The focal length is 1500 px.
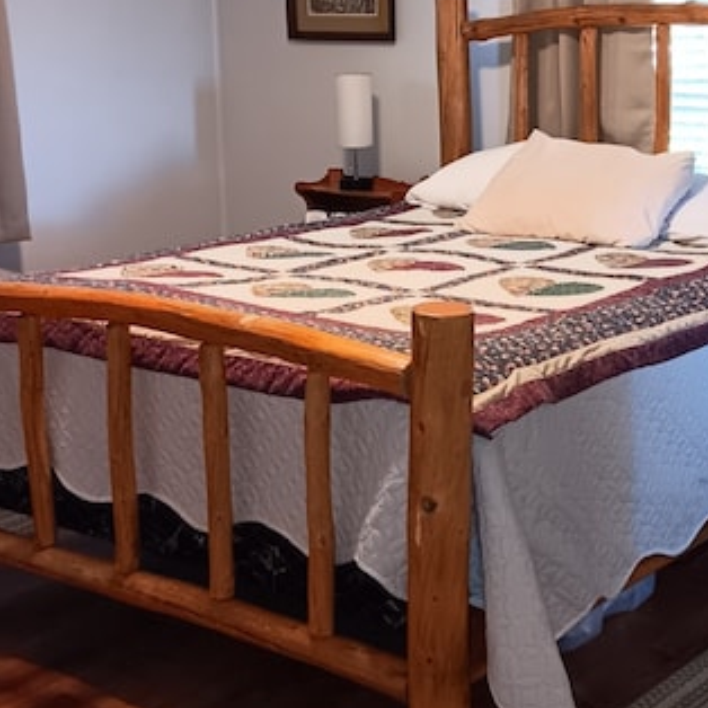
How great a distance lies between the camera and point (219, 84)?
5.64m

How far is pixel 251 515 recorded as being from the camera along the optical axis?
2725mm

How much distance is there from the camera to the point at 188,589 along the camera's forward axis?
2.83 metres

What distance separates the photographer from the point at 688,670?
117 inches

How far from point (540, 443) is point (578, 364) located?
207 millimetres

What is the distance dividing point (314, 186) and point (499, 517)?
281 centimetres

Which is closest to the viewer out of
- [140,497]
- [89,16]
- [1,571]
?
[140,497]

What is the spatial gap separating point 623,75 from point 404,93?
95 centimetres

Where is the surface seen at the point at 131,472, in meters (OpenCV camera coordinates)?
(-0.41, 0.22, 2.86)

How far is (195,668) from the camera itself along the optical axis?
305 cm

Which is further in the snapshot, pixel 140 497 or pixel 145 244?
pixel 145 244

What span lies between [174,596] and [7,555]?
49 centimetres

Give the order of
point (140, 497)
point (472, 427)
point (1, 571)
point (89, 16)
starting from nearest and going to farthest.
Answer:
1. point (472, 427)
2. point (140, 497)
3. point (1, 571)
4. point (89, 16)

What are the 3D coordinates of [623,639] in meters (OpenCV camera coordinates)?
(0.56, 0.59, 3.13)

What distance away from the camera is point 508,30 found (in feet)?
14.9

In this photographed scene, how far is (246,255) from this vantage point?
3691mm

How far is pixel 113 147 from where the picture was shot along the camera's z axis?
5.34m

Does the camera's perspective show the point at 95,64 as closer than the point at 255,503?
No

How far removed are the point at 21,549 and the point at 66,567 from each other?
15 cm

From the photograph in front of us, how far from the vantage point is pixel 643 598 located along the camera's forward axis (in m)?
3.14

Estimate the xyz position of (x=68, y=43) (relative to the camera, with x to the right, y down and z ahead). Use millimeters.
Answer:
(-967, -1055, 5132)

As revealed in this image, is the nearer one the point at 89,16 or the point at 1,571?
the point at 1,571

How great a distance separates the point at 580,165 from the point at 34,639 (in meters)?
1.86
